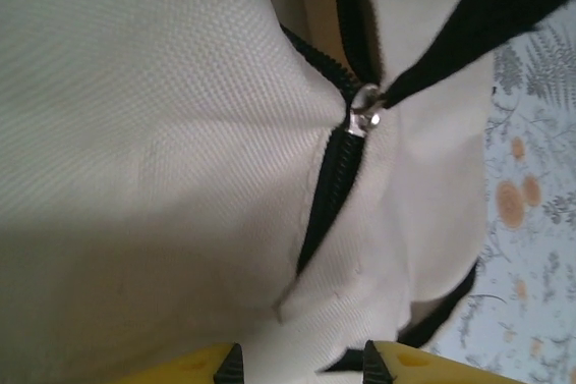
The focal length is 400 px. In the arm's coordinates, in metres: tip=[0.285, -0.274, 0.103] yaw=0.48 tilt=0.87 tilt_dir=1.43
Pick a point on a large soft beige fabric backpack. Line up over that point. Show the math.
Large soft beige fabric backpack: at (189, 182)
Spot straight below the gripper: (247, 348)
Offset right in the picture ~ -0.024 m
Offset up in the picture ~ 0.044 m
Picture right, in the arm's axes = (cos(yaw), sin(yaw)) = (cos(0.48), sin(0.48)) = (0.887, 0.462)
Picture up, in the arm's axes = (-sin(yaw), cos(yaw)) = (-0.462, 0.887)
Move = offset right * picture right + offset up * picture up = -0.024 * (0.887, 0.462) + 0.044 * (-0.462, 0.887) = (-0.042, 0.028) m
Target = tip + move = (0.285, -0.274) + (-0.042, 0.028) = (0.243, -0.246) m
Length of the move = sqrt((-0.042)**2 + 0.028**2) = 0.050 m
Already lined up (within 0.02 m)? 0.050 >= 0.02, so no
